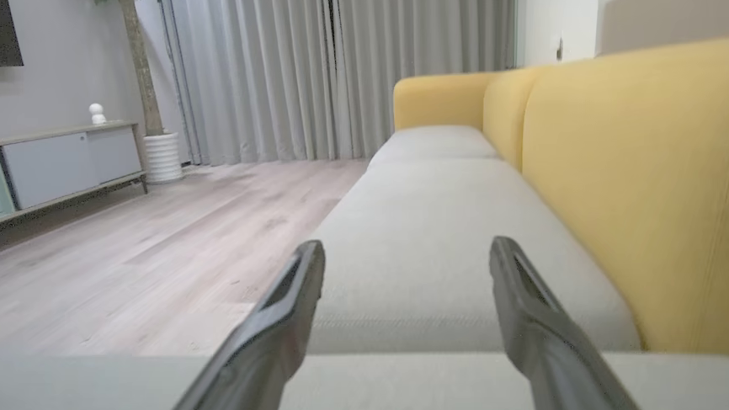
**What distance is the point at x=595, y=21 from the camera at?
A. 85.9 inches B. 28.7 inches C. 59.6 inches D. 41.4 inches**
C

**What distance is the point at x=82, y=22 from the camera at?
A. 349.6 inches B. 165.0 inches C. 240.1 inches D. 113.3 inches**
D

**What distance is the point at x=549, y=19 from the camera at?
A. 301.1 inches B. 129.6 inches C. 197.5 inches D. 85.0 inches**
D

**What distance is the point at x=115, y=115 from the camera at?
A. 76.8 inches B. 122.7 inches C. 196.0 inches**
B

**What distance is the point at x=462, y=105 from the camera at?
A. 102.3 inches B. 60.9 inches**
A

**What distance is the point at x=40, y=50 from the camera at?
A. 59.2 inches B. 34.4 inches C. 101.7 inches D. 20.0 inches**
C

